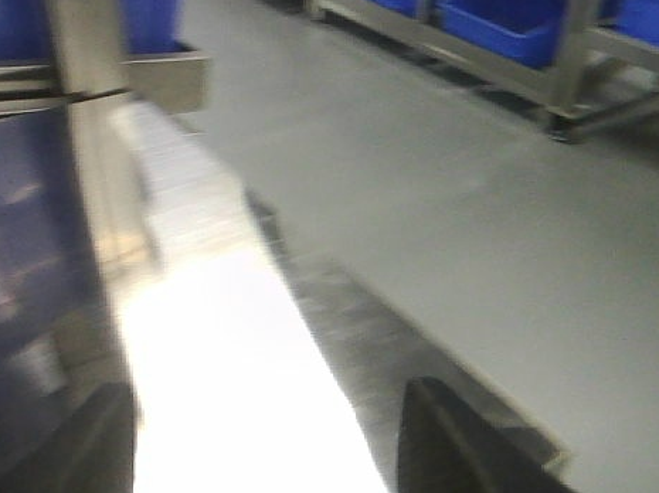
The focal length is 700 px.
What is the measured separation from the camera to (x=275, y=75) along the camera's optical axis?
2.879 metres

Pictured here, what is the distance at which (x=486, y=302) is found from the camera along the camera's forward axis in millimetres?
1784

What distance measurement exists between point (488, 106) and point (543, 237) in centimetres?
84.2

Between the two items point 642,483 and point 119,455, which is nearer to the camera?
point 119,455

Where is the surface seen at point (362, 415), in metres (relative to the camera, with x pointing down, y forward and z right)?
(0.095, 0.393, 0.018)

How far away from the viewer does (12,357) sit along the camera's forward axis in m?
0.400

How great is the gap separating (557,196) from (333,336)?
1.932 metres

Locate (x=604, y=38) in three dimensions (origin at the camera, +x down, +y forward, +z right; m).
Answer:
(-0.650, 2.292, 0.855)

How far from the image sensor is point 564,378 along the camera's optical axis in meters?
1.592

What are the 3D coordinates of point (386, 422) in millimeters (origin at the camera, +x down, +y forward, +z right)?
(98, 392, 31)

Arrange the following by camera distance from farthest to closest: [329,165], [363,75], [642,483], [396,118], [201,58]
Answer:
[363,75]
[396,118]
[329,165]
[642,483]
[201,58]

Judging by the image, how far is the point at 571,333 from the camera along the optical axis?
5.636 ft

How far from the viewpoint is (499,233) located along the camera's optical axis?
6.708 ft

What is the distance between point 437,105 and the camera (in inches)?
106.51

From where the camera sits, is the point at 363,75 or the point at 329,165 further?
the point at 363,75

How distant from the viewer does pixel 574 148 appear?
250.9cm

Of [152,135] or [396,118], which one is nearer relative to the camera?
[152,135]

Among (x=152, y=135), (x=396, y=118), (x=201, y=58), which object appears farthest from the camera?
(x=396, y=118)

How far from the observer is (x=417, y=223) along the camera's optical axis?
6.752 feet

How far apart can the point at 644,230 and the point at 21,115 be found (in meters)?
1.882

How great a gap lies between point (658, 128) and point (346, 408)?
8.630 ft

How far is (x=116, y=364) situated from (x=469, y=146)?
86.32 inches

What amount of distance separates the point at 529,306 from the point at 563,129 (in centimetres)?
96.9
